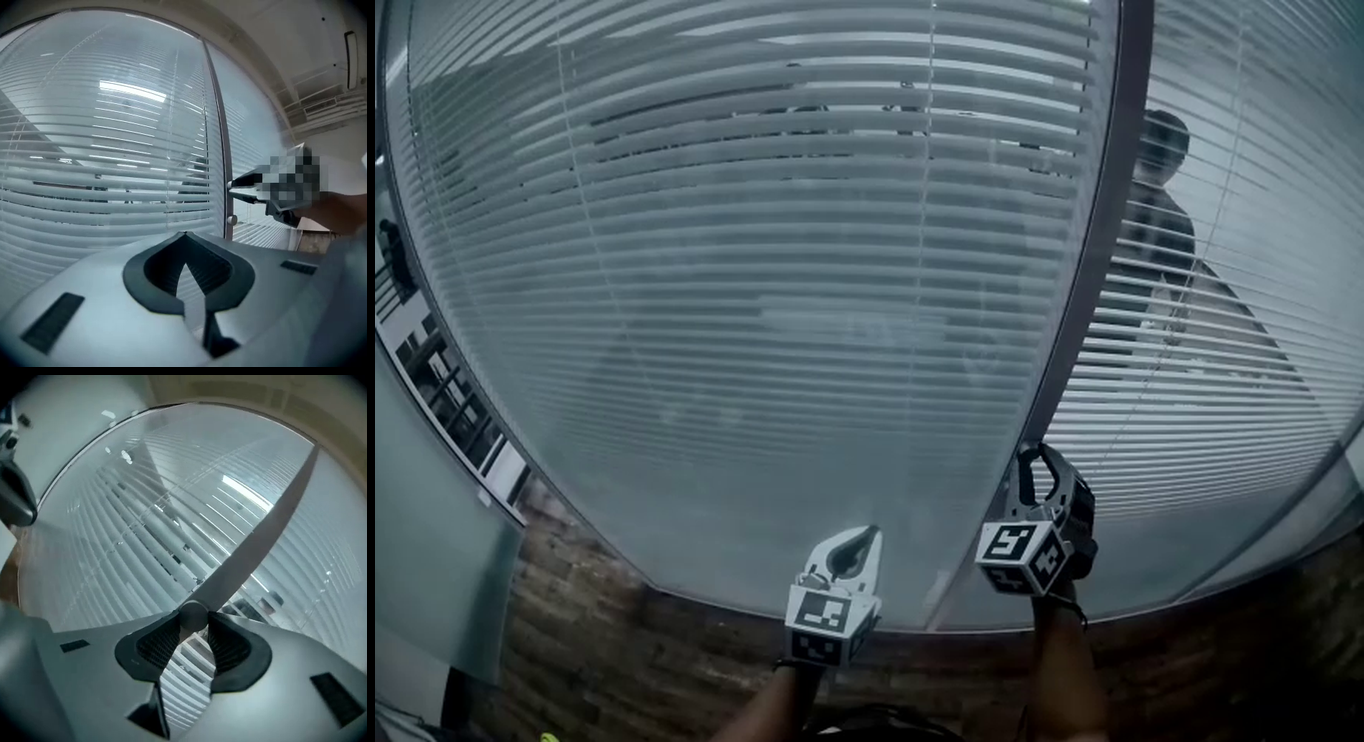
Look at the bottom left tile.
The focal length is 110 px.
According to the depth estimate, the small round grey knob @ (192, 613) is 10.8 centimeters from the camera.
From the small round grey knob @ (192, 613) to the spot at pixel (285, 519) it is 17.3 centimeters.
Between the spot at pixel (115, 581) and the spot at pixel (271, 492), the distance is 30.2 centimeters.
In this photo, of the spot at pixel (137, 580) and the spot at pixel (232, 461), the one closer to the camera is the spot at pixel (137, 580).
